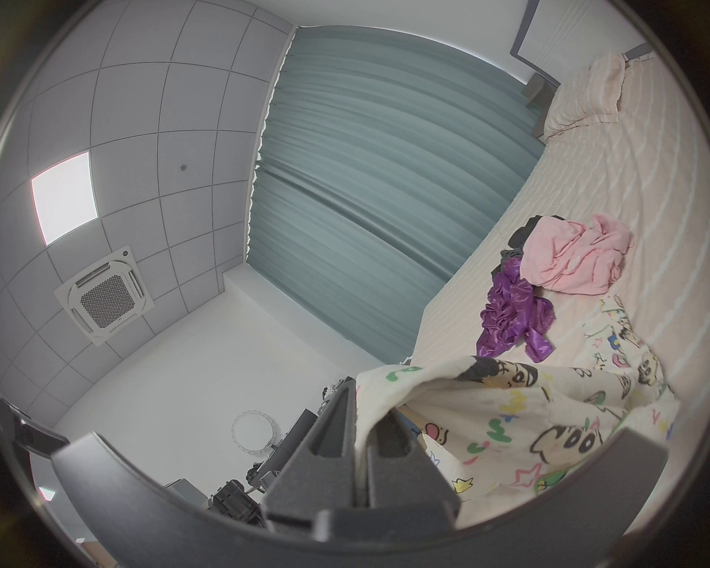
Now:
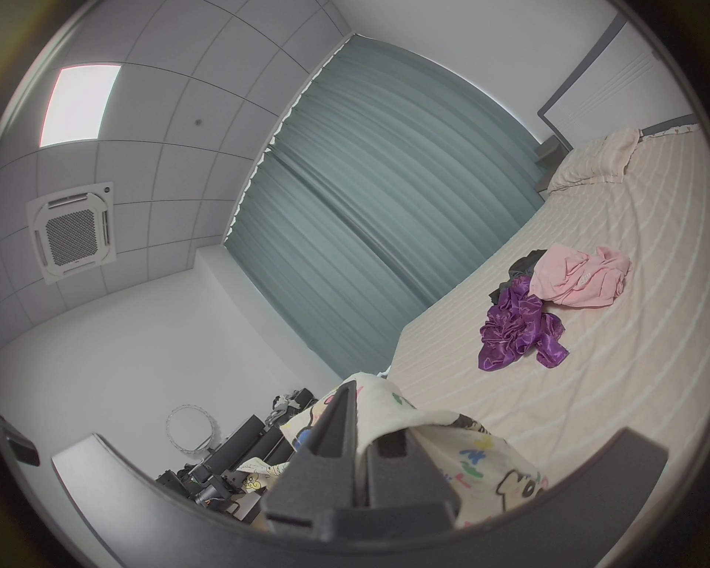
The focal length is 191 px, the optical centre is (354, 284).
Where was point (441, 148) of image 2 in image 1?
[422, 118]
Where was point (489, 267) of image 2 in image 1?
[494, 237]
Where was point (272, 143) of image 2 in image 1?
[259, 159]
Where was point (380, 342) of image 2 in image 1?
[409, 322]
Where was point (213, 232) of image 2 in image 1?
[234, 255]
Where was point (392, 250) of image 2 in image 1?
[399, 233]
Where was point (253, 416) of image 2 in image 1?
[306, 410]
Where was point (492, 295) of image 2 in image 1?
[493, 273]
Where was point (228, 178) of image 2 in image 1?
[231, 204]
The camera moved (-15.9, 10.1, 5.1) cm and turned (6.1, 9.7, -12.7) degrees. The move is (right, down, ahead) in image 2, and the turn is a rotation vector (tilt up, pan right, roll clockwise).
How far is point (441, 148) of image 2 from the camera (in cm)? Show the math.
Same point in image 1: (422, 118)
Lens distortion: too large to triangulate
Depth: about 129.5 cm
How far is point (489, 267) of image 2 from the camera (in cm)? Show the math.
Same point in image 1: (494, 237)
Lens distortion: too large to triangulate
Depth: about 104.8 cm
